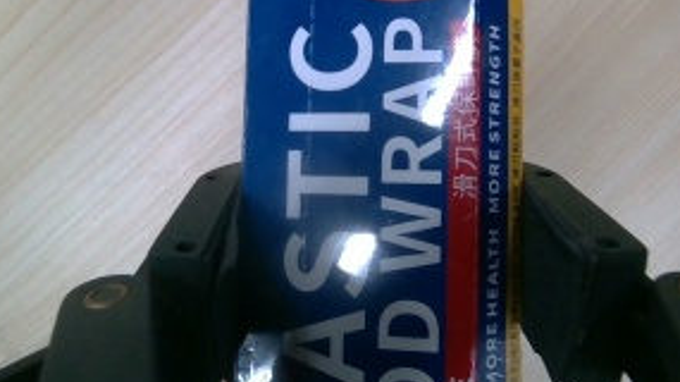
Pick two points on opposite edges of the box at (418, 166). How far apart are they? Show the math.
Actual span ≈ 4.5 cm
Opposite edges: (244, 165), (518, 168)
Span in the image = √((518 − 244)² + (168 − 165)²) = 274 px
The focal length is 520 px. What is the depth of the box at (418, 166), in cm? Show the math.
Distance = focal length × actual span ÷ span in the image = 520 × 4.5 ÷ 274 = 8.5 cm
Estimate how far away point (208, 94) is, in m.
0.216
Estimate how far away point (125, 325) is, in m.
0.062
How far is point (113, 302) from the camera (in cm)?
6.7
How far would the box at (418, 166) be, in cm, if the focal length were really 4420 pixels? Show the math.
Distance = focal length × actual span ÷ span in the image = 4420 × 4.5 ÷ 274 = 72.6 cm
